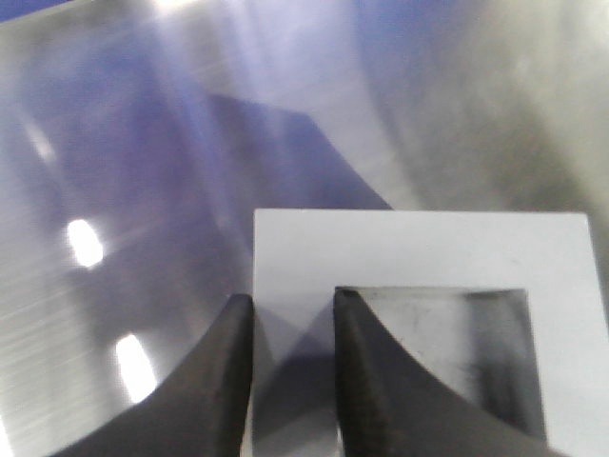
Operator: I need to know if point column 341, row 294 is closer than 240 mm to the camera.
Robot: Yes
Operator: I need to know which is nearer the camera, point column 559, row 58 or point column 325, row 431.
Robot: Point column 325, row 431
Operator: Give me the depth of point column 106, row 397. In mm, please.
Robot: 192 mm
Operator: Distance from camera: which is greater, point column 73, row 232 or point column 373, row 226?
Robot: Point column 73, row 232
